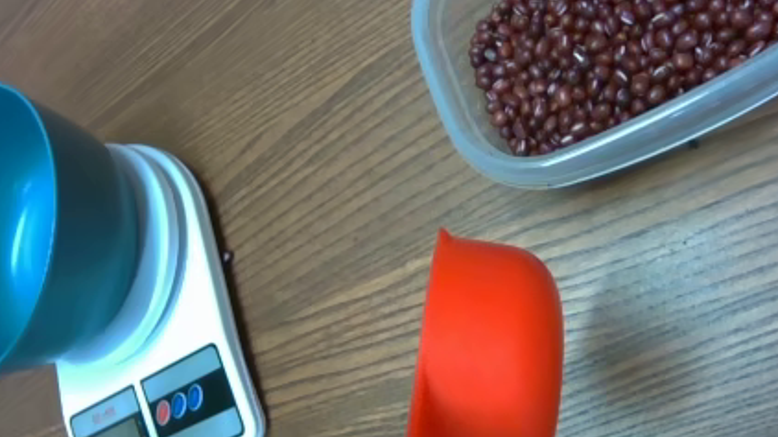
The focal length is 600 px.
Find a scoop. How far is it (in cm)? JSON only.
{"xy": [485, 410], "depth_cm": 11.4}
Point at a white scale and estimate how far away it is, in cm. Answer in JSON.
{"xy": [161, 406], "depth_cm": 35.9}
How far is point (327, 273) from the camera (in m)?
0.337
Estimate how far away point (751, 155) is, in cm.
24.5
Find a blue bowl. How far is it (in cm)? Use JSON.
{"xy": [13, 238], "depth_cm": 39.5}
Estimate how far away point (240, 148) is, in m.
0.379
